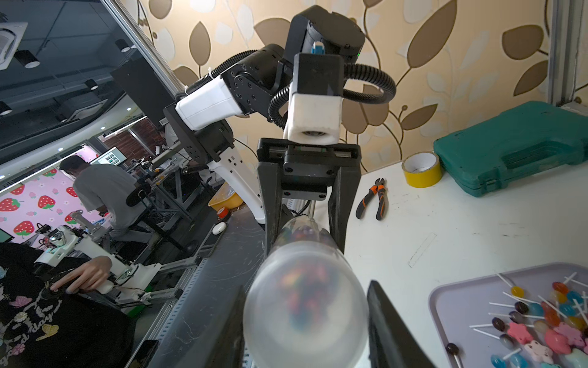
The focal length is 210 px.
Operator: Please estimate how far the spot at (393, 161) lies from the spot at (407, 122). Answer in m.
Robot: 0.132
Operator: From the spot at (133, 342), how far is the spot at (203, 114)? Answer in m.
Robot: 0.859
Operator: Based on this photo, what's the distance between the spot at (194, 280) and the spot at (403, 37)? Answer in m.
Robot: 0.989
